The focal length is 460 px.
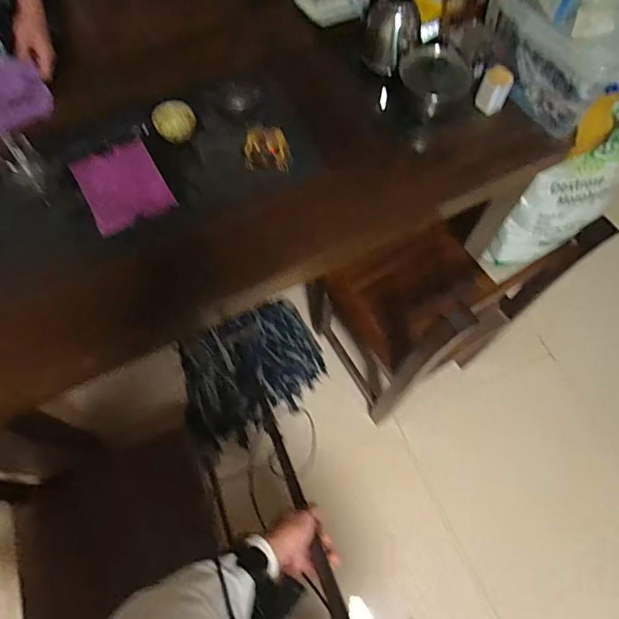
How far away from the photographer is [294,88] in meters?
1.102

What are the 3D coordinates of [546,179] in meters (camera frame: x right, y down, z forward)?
(0.707, -0.388, 1.384)

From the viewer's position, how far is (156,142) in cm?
100.5

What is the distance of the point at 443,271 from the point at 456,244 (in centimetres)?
8.2

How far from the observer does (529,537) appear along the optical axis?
1508 mm

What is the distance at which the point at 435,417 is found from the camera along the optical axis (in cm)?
166.7

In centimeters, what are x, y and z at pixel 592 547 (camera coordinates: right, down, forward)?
(85.7, 72.2, 140.6)

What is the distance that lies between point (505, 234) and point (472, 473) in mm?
830

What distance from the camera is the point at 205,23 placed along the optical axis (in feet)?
4.450

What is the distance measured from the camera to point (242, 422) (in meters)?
1.397

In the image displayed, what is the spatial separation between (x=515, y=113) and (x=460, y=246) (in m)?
0.337

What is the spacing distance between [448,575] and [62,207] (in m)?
1.351

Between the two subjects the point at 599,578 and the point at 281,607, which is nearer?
the point at 281,607

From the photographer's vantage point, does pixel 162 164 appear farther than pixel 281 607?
Yes

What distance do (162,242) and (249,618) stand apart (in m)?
0.698

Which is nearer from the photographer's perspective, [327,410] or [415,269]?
[415,269]

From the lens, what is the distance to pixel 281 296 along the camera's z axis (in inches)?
61.91

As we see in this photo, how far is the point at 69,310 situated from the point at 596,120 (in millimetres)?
1202

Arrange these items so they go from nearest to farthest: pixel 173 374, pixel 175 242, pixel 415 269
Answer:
pixel 175 242, pixel 415 269, pixel 173 374

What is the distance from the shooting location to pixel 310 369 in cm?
147.1

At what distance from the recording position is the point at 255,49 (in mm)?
1124

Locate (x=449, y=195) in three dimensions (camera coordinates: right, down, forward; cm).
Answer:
(33.5, -27.1, 110.4)

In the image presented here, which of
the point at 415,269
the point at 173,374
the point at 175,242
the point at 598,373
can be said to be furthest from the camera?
the point at 598,373
